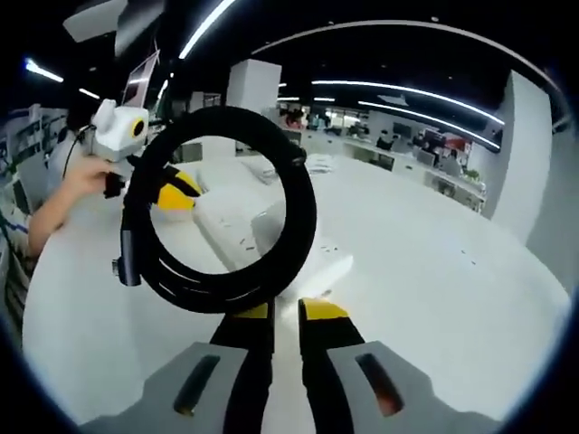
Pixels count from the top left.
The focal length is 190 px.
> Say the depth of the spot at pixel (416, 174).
Somewhere near 1.72 metres.
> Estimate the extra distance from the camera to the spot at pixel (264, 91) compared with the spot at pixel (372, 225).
Roughly 3.63 metres farther from the camera.
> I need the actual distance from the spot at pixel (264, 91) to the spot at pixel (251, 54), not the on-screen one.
Close to 1.11 metres.
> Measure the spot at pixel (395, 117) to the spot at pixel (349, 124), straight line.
My estimate is 1.41 metres.
